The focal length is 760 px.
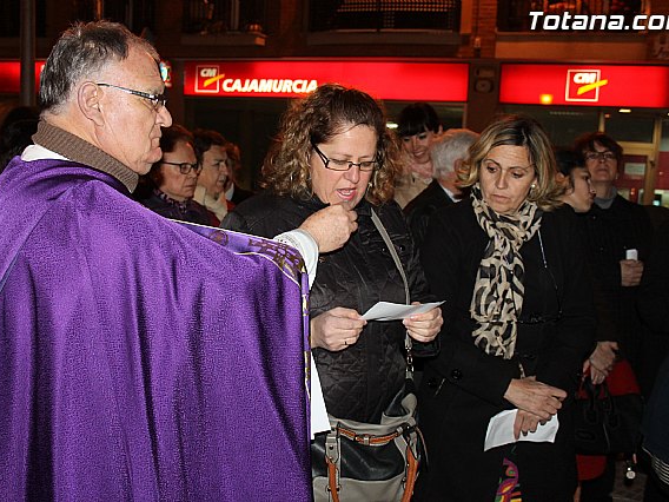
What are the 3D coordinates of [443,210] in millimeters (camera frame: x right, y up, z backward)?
(502, 187, -3525)

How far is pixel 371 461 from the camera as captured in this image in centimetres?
276

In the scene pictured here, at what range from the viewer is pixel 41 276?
6.40ft

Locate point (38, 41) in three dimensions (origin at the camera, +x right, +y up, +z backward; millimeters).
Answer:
(-7452, 5259, -19189)

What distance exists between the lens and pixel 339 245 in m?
2.53

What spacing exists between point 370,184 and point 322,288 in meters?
0.60

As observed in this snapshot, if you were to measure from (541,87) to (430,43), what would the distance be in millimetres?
2460

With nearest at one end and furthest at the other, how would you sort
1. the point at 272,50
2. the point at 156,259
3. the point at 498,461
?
the point at 156,259, the point at 498,461, the point at 272,50

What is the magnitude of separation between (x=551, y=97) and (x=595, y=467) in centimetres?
1136

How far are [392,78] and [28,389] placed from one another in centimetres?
1437

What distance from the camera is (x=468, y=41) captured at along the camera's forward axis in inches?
602

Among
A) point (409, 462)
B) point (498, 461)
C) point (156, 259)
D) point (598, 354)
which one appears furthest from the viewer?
point (598, 354)

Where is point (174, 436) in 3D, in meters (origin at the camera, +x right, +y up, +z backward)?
(-0.43, -0.50, -2.05)

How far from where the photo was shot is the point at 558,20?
14550 mm

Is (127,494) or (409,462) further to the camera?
(409,462)

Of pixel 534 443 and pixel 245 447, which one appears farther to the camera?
pixel 534 443

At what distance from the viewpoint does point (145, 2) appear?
1799cm

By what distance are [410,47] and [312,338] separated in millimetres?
13872

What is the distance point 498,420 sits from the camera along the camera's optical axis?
3.32 meters

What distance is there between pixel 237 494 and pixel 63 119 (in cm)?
117

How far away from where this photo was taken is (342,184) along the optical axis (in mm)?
2903

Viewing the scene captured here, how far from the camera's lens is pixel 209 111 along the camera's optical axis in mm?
17280
